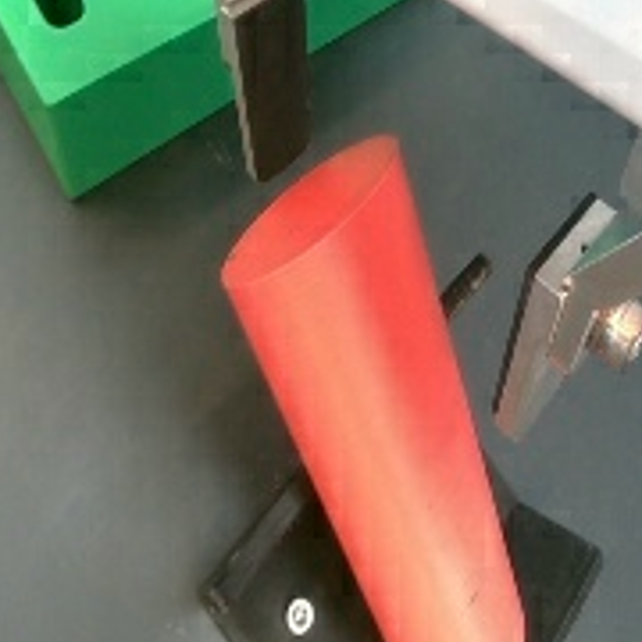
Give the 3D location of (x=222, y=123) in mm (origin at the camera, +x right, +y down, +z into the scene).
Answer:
(-44, -67, 262)

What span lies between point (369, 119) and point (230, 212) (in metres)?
0.082

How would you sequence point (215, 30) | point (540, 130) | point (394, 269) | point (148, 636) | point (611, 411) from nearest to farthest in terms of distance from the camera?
point (394, 269) → point (148, 636) → point (215, 30) → point (611, 411) → point (540, 130)

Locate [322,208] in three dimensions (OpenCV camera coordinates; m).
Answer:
(0.001, -0.020, 0.133)

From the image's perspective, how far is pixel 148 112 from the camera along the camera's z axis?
0.228m

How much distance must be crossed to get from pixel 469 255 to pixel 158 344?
0.152m

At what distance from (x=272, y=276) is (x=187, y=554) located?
0.401ft

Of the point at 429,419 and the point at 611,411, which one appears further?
the point at 611,411

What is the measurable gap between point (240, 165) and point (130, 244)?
0.183ft

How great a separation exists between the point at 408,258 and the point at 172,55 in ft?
0.413

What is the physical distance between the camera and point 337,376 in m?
0.133

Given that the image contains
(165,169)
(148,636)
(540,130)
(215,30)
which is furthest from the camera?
(540,130)

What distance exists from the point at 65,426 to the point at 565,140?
11.00 inches

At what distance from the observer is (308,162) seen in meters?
0.269

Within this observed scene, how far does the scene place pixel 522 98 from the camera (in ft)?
1.036

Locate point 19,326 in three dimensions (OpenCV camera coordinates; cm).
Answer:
(-11.4, 0.2, 21.8)

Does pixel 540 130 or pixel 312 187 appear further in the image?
pixel 540 130

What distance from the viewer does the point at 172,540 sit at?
211 mm

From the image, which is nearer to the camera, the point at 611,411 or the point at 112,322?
the point at 112,322

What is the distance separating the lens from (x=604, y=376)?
0.282m

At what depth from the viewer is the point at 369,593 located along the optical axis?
0.167m

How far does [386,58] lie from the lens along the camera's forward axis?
297 mm

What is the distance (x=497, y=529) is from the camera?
182mm
